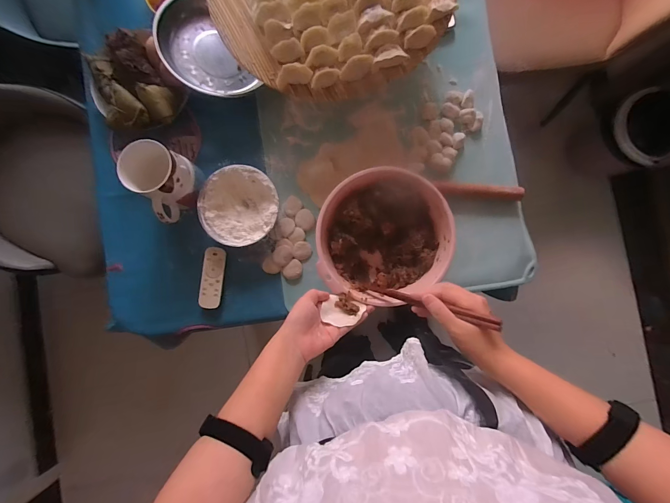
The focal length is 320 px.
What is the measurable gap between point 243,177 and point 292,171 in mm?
93

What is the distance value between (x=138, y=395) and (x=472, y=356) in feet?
5.818

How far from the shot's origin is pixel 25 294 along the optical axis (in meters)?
1.135

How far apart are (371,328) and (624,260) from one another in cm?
109.6

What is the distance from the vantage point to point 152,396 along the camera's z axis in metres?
1.664

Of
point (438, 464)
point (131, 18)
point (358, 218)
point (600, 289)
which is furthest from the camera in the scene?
point (600, 289)

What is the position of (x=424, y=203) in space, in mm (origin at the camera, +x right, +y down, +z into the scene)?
(148, -79, 528)

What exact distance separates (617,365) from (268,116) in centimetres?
173.7

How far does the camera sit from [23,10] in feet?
2.904

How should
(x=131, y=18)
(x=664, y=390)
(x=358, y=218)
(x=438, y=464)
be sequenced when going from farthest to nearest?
1. (x=664, y=390)
2. (x=131, y=18)
3. (x=358, y=218)
4. (x=438, y=464)

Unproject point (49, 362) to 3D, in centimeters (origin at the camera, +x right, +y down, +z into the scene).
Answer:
(-108.2, 42.2, 121.4)

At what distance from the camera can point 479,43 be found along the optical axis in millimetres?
617

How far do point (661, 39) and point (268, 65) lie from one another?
1.465 m

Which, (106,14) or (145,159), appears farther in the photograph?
(106,14)

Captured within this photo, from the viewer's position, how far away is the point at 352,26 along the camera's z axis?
1.574 feet

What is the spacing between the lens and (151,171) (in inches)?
20.09

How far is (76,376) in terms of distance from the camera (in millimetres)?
1332

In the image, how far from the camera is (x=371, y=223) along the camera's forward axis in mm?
550

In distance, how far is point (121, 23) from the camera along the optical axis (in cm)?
65.5

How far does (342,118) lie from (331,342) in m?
0.403

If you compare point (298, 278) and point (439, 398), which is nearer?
point (439, 398)

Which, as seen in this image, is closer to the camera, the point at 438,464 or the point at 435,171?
the point at 438,464

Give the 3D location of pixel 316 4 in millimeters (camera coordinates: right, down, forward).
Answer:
(-28, -366, 474)
